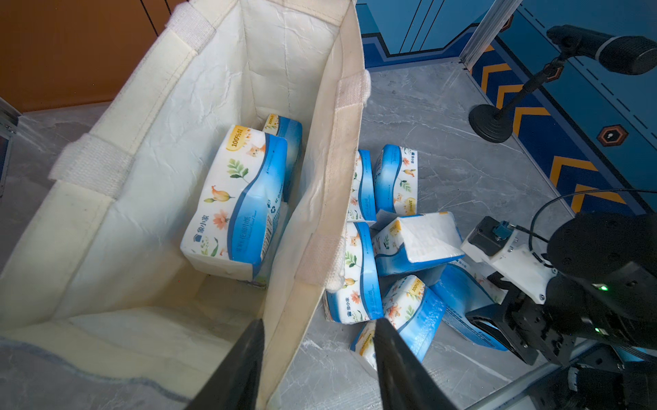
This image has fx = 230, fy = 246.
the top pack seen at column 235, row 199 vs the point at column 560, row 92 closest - The top pack seen at column 235, row 199
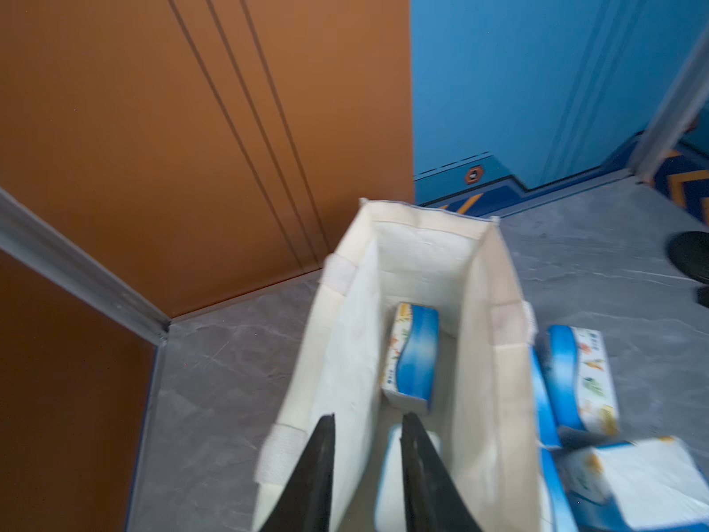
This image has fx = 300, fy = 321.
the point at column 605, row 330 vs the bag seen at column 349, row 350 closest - The bag seen at column 349, row 350
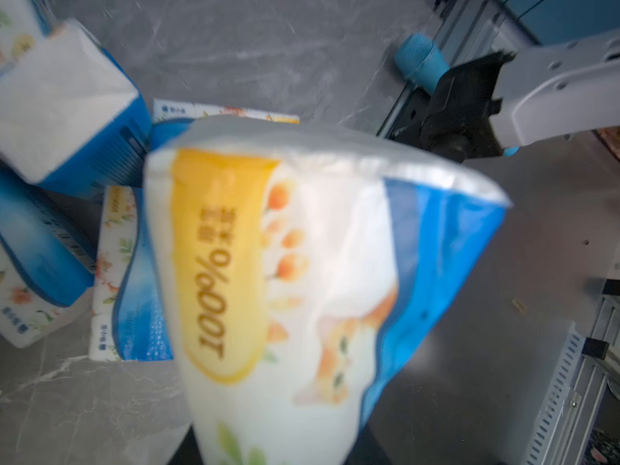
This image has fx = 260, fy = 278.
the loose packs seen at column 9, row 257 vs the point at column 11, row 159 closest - The point at column 11, row 159
